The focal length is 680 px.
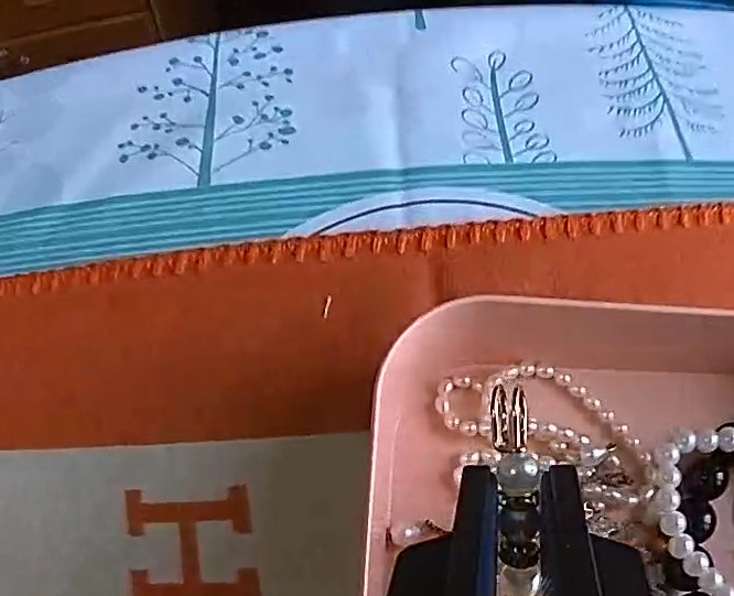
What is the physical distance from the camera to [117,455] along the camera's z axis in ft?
0.735

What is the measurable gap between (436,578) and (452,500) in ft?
0.385

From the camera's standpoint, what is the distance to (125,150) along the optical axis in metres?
0.291

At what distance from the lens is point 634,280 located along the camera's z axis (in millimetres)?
237

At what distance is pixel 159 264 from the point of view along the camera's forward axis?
25.7cm

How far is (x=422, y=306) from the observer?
0.788 feet

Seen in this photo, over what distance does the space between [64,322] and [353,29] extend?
7.50 inches

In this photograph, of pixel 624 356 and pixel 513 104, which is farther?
pixel 513 104

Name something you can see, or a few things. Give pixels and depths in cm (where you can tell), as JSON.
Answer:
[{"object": "blanket", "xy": [69, 365], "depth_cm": 24.2}, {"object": "light blue tree-print cloth", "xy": [400, 100], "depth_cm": 29.1}, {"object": "pink tray", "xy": [621, 332], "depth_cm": 19.5}, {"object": "gold clasp", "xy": [518, 541], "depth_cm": 11.5}, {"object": "pearl necklace", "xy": [576, 392]}]

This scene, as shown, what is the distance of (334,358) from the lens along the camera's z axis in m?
0.234

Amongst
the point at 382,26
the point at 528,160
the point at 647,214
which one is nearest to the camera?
the point at 647,214

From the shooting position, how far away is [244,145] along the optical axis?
0.285 metres

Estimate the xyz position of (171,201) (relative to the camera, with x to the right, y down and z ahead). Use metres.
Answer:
(-0.083, -0.040, 0.275)

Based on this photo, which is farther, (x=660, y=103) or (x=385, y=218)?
(x=660, y=103)

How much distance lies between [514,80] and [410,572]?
250 mm

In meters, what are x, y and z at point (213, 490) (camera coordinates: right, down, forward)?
(-0.053, 0.063, 0.216)

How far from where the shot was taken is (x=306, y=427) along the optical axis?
22.3 centimetres

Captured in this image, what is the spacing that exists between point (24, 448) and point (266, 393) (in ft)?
0.323
